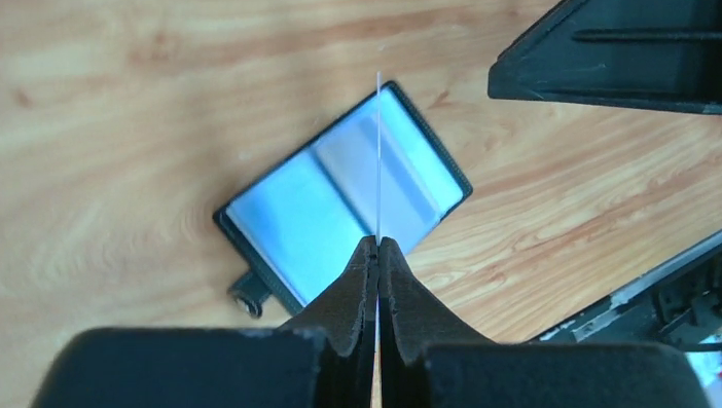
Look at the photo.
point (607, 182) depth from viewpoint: 39.4 centimeters
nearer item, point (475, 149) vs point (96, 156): point (96, 156)
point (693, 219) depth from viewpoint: 43.7 centimeters
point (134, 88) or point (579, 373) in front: point (579, 373)
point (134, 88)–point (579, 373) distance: 28.5 centimeters
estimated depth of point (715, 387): 41.9 centimeters
